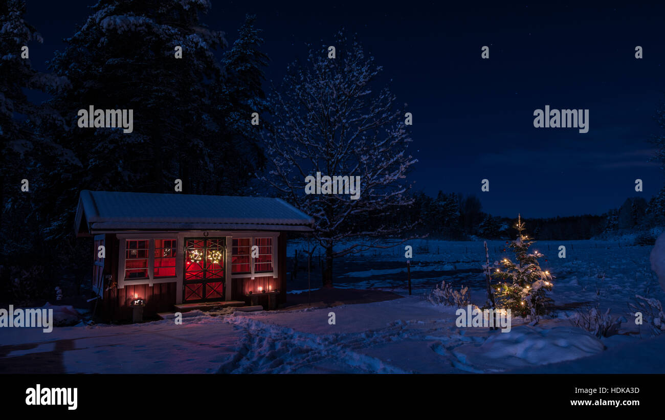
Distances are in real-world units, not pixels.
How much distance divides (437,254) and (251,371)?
43.3 metres

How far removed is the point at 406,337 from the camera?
8.27 m

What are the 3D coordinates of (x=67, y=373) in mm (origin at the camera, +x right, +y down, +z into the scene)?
(-4009, 2479, 5980)

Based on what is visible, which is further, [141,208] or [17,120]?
[17,120]

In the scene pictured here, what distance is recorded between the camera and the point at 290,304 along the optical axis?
1454 centimetres

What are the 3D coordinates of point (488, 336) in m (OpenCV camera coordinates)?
(3.06, 2.48, 7.75)

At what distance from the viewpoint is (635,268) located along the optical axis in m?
23.6

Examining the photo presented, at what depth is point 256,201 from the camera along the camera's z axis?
52.5 feet

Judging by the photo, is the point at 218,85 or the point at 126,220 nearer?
the point at 126,220

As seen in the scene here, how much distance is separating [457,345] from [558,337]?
1.71 meters

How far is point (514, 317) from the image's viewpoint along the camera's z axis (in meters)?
9.70

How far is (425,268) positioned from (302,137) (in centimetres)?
1842

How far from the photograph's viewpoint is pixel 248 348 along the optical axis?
25.2ft

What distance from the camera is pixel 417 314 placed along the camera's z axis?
11.2 metres

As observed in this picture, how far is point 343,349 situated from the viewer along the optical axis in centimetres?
728

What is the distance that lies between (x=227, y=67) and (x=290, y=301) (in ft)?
62.4

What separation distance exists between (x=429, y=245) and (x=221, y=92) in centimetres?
4350

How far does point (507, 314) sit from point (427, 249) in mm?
44679

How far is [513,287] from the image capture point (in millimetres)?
9711

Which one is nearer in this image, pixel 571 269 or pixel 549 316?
pixel 549 316

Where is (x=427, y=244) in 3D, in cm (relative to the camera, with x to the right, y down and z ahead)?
(1505, 544, 6262)
